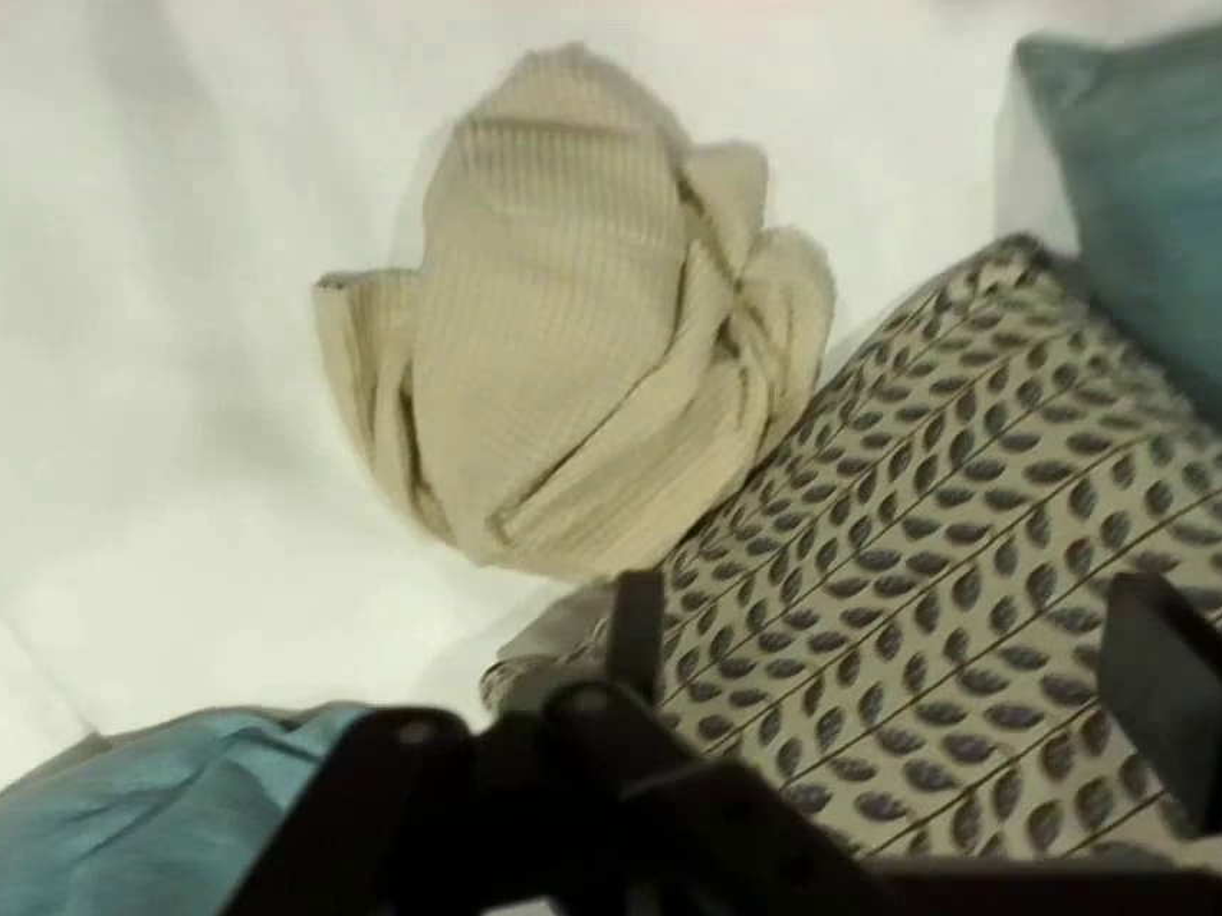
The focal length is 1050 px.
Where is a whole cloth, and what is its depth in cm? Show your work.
Pixel: (559, 344)
Edges: (412, 518), (736, 144)
Size in pixels = sqrt((736 - 412)^2 + (518 - 144)^2) = 495 px
Real size: about 29.2 cm
Depth = focal length * real size / size in pixels = 1050 * 29.2 / 495 = 61.9 cm
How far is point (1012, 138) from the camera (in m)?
0.580
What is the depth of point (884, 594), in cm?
46.5
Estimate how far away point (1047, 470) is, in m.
0.460
